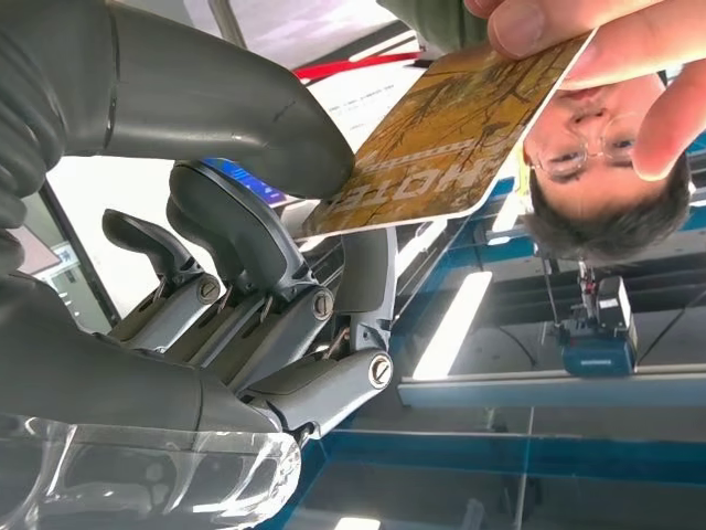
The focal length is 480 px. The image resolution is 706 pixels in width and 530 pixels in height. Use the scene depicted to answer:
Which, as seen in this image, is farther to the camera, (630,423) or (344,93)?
(344,93)

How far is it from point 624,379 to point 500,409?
0.598 meters

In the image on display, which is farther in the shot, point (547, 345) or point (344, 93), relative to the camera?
point (344, 93)

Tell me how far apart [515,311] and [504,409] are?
3.219 feet

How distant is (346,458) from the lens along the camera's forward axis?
2361 millimetres

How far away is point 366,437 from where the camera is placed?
89.63 inches

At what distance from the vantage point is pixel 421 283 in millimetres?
3625

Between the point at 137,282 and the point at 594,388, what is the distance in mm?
2580

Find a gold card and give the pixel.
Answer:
(445,137)

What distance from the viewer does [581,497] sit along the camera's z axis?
1907 mm

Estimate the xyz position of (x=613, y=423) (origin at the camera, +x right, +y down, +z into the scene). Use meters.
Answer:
(1.211, 0.735, 2.189)

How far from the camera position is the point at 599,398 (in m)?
2.084

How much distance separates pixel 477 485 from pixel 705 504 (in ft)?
2.710

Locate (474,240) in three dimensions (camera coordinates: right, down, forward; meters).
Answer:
(1.070, -0.218, 4.187)

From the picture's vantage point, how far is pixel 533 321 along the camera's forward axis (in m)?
3.107

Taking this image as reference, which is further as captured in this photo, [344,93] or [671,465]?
[344,93]

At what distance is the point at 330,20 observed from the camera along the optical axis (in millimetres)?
4707

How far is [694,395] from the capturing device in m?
1.938
